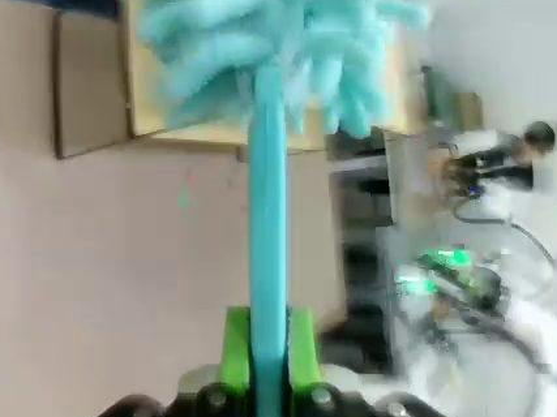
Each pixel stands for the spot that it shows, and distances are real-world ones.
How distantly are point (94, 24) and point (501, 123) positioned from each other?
3.26 metres

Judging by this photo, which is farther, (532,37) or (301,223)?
(532,37)

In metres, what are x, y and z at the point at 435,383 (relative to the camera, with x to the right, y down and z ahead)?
(0.853, 0.937, 2.340)

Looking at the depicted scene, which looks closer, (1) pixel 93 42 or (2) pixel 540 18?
(1) pixel 93 42

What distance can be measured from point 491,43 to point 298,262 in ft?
9.76

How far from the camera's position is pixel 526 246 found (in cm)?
317.1

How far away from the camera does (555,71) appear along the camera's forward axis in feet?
9.72

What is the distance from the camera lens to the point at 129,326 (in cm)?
65.0

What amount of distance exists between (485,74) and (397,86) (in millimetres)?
3030

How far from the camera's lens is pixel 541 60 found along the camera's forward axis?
9.843 feet

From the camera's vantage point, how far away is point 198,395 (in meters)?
0.10

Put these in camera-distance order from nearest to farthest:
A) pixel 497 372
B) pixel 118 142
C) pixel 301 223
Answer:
pixel 118 142
pixel 301 223
pixel 497 372

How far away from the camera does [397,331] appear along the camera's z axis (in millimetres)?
2089

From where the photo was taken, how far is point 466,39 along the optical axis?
3.28 m

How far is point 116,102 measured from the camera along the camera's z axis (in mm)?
661

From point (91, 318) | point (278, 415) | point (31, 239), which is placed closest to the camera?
point (278, 415)

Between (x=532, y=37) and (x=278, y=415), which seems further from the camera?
(x=532, y=37)

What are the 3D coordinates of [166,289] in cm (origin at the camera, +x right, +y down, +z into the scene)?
(-17.4, 12.8, 72.0)

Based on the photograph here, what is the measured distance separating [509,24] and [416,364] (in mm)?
2562

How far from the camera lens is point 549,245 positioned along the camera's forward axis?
3.08 m

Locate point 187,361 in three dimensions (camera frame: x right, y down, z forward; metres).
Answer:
(-0.147, 0.252, 0.739)

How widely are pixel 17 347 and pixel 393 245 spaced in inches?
69.73

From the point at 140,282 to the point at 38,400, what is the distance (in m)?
0.23
